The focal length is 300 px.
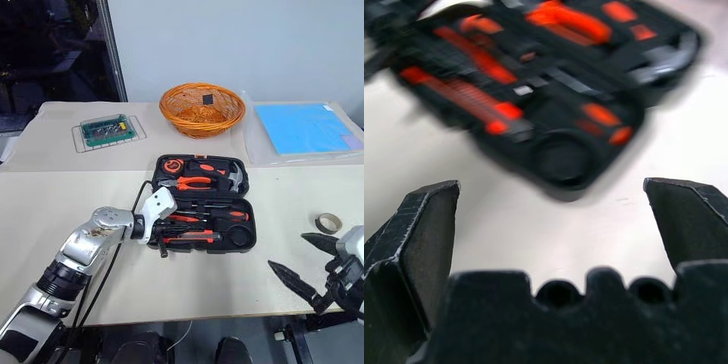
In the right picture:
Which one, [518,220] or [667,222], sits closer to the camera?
[667,222]

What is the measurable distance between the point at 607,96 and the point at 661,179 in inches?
8.44

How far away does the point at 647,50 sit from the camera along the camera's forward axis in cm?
32.1

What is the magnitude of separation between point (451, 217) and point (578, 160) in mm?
177

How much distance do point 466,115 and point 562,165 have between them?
9.5cm

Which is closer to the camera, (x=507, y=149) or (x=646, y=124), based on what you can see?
(x=507, y=149)

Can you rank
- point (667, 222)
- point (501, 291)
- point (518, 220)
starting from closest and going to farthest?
point (501, 291) → point (667, 222) → point (518, 220)

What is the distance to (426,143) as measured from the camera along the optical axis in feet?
0.896

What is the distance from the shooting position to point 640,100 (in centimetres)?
29.0

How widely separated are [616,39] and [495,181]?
20.2 centimetres

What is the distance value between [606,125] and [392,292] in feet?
0.806

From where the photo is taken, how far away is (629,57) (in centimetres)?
31.6

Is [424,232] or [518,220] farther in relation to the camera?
[518,220]

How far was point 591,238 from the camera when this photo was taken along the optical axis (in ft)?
0.808

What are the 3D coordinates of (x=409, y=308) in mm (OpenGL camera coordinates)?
(-29, -27, -62)

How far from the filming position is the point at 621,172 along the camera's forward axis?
0.923 feet

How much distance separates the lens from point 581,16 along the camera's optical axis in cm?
32.7

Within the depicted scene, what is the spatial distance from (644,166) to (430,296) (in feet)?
0.834

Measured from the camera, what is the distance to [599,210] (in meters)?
0.260

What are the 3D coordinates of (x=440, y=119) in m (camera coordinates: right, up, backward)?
(-0.098, 0.058, -0.273)

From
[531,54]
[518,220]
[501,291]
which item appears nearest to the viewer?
[501,291]

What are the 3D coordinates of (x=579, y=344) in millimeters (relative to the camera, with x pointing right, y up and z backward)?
(5, -23, -42)

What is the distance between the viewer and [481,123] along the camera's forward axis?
0.258m
